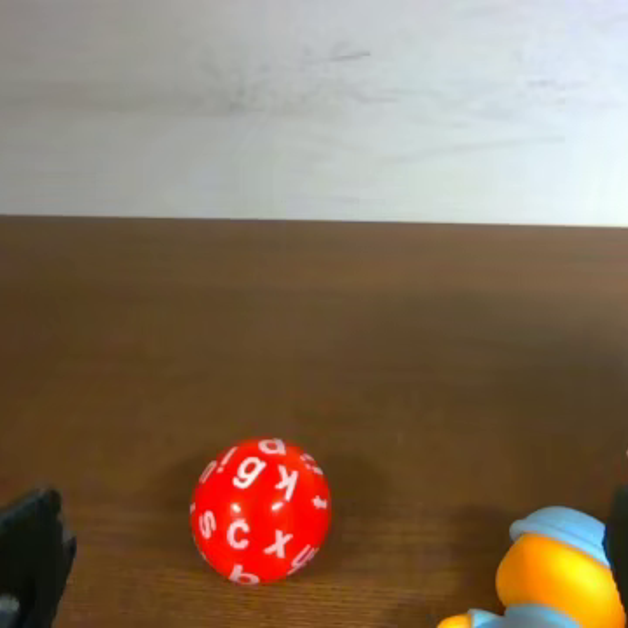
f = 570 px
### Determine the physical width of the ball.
Close to 6.1cm.

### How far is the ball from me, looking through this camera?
I'd estimate 23.9cm.

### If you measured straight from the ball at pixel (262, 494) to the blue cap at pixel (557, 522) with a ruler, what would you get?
About 12.4cm apart.

